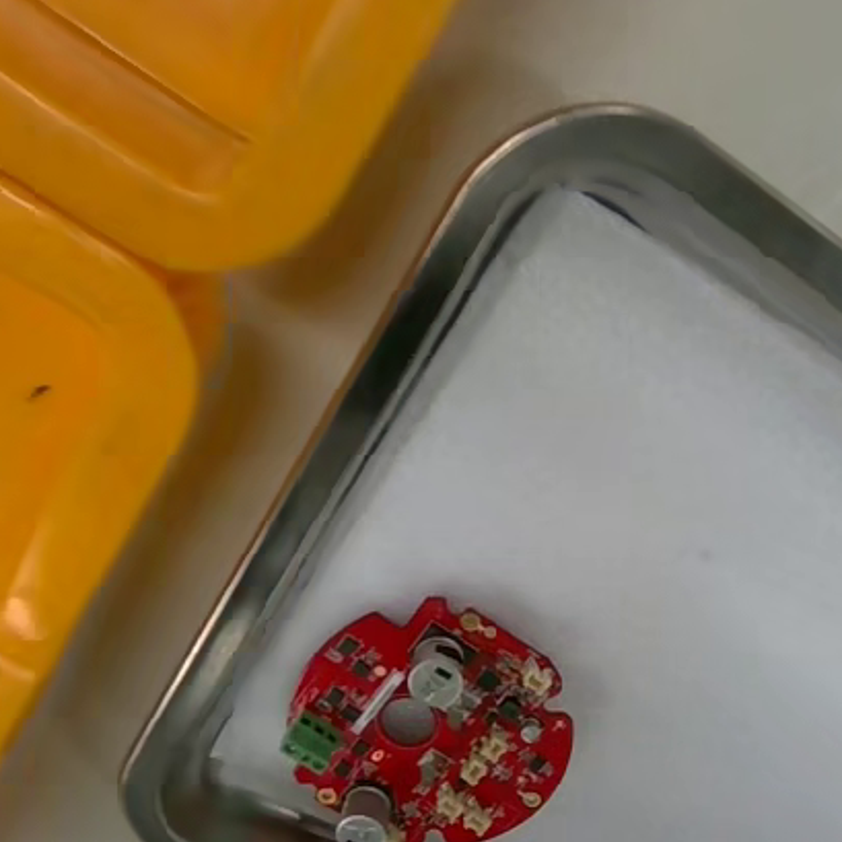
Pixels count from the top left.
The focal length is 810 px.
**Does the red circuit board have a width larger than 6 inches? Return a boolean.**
False

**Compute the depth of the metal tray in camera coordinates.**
10.0 inches.

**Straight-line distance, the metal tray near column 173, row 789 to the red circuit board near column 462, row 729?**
3.6 inches.

